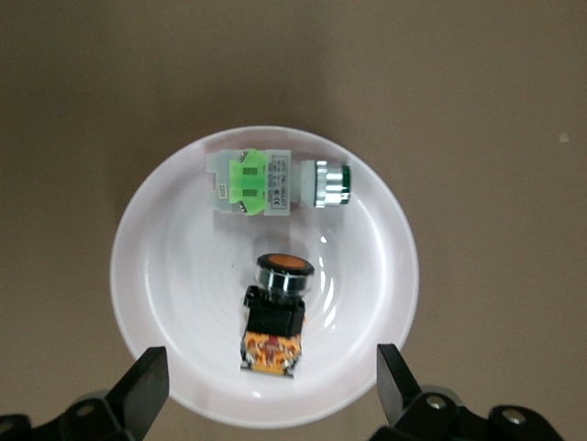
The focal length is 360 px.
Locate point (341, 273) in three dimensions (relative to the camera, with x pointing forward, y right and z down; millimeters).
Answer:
(231, 30, 33)

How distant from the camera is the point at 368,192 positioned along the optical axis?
8.61 inches

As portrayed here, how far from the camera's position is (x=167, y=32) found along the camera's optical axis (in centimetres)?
22.0

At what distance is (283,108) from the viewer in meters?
0.224

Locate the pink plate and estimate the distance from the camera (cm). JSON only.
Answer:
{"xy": [165, 276], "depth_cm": 23.0}

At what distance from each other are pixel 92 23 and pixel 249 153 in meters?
0.132

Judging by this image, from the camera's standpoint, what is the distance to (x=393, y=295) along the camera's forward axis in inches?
8.99

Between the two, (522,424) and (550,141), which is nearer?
(522,424)

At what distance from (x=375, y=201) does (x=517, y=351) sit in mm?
144

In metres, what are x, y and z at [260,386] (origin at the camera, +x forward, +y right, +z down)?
(0.236, -0.023, 0.110)

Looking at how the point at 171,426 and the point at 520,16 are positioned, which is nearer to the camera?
the point at 520,16

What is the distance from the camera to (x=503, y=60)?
8.73 inches

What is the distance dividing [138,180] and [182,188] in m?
0.032

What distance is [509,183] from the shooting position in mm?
229

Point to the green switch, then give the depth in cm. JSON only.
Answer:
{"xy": [275, 184], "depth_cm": 20.1}

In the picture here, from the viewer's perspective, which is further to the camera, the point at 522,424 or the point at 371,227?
the point at 371,227

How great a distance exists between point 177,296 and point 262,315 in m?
0.062

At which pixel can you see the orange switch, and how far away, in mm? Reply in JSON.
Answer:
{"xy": [278, 312], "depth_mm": 210}

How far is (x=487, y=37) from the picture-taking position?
0.723 ft

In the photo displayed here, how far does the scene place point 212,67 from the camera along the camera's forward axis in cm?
22.2
